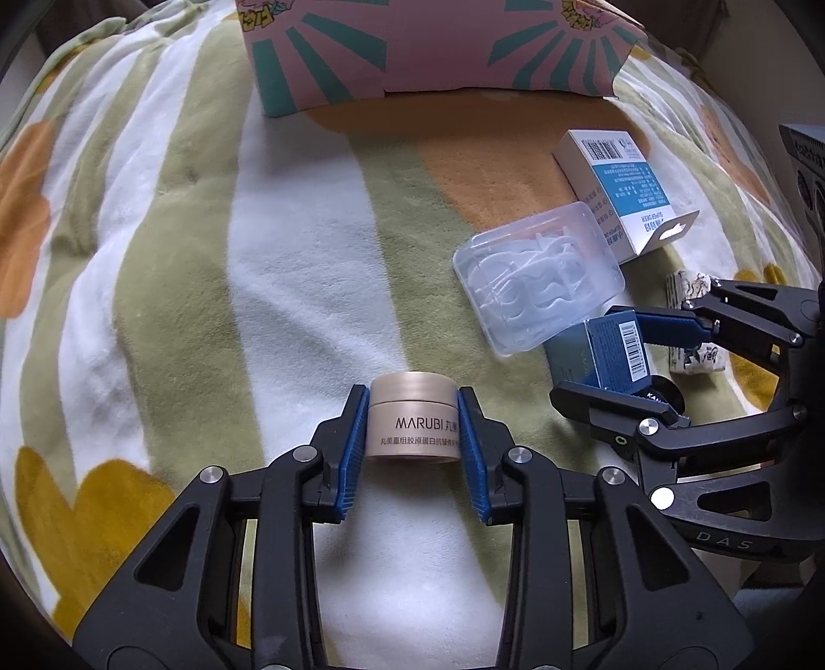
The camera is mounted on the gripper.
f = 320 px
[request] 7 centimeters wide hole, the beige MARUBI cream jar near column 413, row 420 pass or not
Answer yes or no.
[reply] Yes.
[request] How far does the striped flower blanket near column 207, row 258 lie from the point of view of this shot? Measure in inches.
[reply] 5.7 inches.
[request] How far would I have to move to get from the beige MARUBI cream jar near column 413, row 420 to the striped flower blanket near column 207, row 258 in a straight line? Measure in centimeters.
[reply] 13.8 centimeters.
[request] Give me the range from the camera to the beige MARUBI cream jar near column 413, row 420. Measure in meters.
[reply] 0.099 meters.
